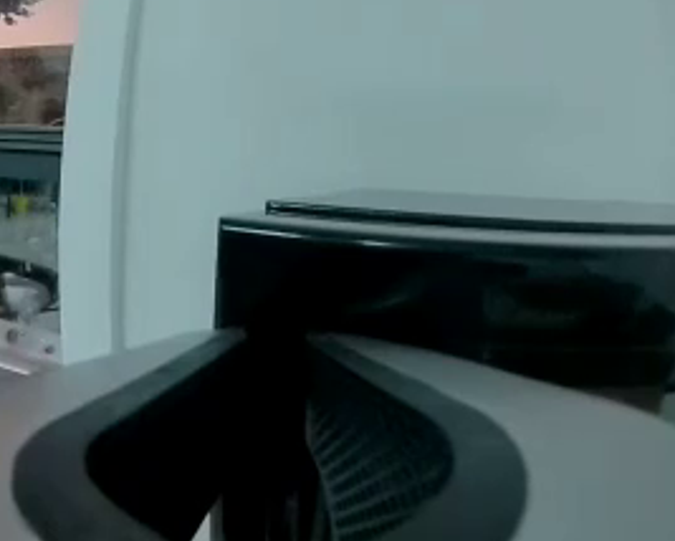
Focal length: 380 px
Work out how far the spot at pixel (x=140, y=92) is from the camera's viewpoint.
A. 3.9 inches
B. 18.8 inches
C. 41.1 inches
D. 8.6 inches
B
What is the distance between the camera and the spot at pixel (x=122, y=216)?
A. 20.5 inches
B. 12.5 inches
A
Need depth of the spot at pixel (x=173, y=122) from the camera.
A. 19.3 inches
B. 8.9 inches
A
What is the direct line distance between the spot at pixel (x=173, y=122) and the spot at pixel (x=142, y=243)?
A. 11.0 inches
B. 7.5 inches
B
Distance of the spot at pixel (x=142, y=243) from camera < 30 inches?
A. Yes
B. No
A
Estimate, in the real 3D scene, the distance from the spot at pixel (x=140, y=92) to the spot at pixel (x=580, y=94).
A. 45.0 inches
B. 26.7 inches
B
